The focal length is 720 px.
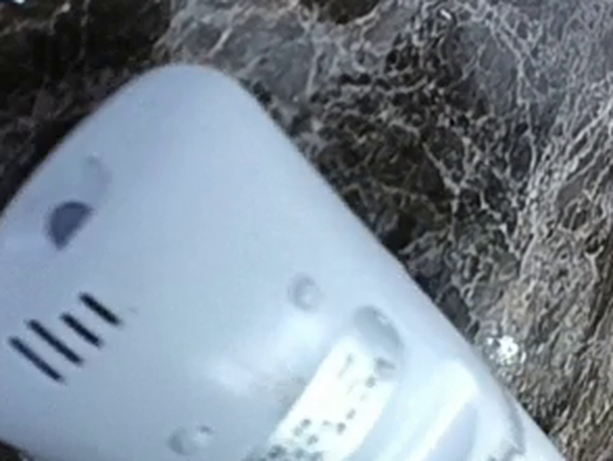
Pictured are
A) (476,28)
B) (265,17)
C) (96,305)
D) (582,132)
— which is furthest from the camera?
(582,132)

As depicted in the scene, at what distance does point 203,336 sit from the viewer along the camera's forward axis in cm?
6.9

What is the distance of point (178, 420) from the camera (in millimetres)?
71

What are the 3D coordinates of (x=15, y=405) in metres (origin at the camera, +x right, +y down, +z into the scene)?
(-0.029, 0.018, 0.067)

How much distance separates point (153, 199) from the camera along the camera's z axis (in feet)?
0.226

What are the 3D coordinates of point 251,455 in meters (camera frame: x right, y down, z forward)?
(-0.006, 0.025, 0.076)

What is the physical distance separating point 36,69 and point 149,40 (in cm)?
1.4

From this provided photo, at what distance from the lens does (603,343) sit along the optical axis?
0.173 metres

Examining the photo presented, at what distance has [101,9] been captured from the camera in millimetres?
76

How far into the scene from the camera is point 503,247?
0.441 ft

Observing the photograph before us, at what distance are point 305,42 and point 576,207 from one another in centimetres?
8.4

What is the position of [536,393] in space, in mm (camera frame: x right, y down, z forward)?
(52, 36, 154)

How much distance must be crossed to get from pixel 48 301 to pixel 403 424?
0.152 feet

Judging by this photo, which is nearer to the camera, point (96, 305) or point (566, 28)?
point (96, 305)

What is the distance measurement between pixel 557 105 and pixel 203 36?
0.084 metres

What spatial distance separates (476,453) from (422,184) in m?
0.043

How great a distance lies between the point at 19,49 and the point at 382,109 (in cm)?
5.6

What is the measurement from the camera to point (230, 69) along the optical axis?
3.50 inches

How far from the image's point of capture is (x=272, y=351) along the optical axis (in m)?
0.072

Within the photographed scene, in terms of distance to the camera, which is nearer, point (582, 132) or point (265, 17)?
point (265, 17)

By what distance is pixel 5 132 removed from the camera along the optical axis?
0.072m

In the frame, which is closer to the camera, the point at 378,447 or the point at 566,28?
the point at 378,447

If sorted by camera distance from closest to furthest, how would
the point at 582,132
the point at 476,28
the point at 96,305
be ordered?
1. the point at 96,305
2. the point at 476,28
3. the point at 582,132
